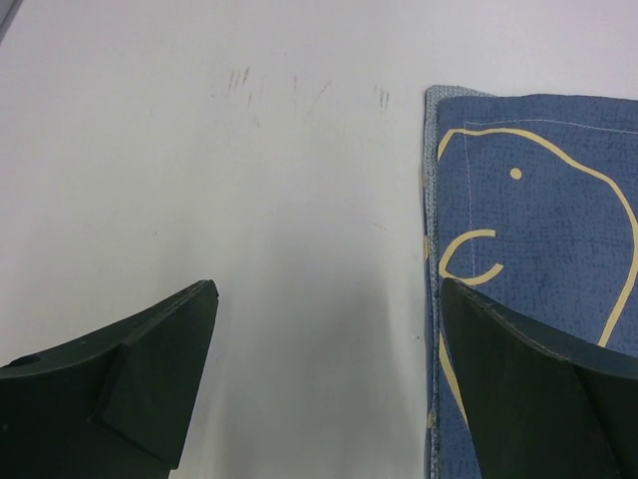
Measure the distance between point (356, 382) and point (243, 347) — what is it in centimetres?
5.3

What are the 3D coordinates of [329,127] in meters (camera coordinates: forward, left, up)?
(0.231, -0.003, 0.067)

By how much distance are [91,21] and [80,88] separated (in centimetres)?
6.4

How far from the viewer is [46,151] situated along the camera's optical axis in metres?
0.224

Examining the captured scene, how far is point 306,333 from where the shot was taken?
181mm

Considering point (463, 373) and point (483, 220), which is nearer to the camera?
point (463, 373)

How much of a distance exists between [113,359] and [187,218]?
13.4cm

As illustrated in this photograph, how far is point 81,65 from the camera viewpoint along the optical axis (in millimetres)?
253

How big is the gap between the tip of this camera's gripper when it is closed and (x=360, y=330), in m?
0.043

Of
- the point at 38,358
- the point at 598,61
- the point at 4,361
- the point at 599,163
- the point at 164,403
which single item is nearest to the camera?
the point at 38,358

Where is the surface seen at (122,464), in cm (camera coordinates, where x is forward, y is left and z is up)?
(8.4, 4.4, -4.9)

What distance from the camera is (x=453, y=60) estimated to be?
0.255 m

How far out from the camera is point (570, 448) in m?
0.069

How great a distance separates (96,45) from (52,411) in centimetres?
27.7

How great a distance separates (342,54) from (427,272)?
15.8 cm

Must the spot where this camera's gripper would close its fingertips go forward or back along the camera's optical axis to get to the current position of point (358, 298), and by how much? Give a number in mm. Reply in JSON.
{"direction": "forward", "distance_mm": 38}

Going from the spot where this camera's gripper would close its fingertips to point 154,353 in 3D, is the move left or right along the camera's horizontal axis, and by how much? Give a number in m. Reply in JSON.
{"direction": "left", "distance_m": 0.044}

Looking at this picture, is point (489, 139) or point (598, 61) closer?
point (489, 139)

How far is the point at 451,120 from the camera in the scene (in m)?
0.231

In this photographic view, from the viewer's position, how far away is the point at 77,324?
0.598 ft

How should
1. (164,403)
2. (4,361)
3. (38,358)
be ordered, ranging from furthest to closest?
(4,361)
(164,403)
(38,358)

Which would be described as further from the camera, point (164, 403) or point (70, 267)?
point (70, 267)

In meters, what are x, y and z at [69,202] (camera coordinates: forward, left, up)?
(0.210, 0.139, 0.021)

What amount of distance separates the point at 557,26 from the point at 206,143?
0.254 meters

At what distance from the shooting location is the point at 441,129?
0.749 feet

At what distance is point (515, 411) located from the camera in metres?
0.089

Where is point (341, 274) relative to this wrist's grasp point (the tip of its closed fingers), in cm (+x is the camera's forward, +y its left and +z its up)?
(4.4, -0.8, 0.2)
